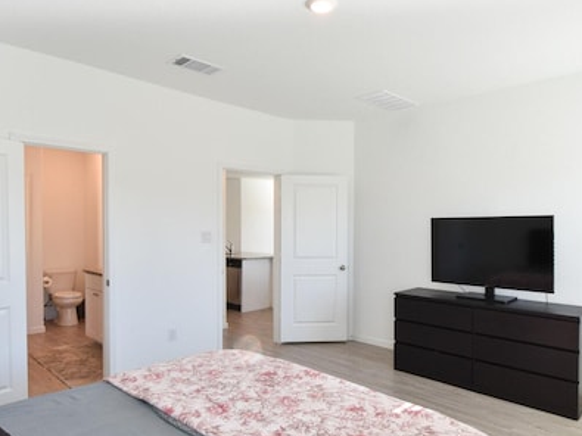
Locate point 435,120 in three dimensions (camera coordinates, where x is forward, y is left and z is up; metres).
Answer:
(4.61, -1.51, 1.01)

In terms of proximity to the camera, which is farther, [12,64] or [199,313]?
[199,313]

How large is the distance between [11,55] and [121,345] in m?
2.42

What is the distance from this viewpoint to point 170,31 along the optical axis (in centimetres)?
305

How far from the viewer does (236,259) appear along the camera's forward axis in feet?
23.1

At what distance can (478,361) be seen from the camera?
11.9 feet

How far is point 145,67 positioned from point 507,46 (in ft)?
9.14

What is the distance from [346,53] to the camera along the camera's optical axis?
332cm

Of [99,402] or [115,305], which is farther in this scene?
[115,305]

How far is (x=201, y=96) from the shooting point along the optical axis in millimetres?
4557

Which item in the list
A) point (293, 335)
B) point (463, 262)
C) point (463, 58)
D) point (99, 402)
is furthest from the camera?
point (293, 335)

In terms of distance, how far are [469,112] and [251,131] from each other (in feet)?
7.54

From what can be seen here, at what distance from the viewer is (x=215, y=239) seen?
4.69m

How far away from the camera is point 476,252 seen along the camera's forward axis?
393 centimetres

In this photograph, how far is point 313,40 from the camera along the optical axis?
10.2 ft

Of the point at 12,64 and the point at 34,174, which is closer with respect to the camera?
the point at 12,64

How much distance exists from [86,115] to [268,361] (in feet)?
8.56

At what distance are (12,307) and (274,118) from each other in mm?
3219

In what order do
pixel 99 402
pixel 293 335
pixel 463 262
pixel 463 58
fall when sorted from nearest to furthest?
pixel 99 402 → pixel 463 58 → pixel 463 262 → pixel 293 335

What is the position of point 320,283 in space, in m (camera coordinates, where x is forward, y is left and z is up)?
(5.27, -0.36, -0.79)

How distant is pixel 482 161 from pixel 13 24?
12.7 feet

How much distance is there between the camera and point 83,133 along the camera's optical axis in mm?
3792

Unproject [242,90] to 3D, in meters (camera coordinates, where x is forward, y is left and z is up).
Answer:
(4.29, 0.45, 1.19)
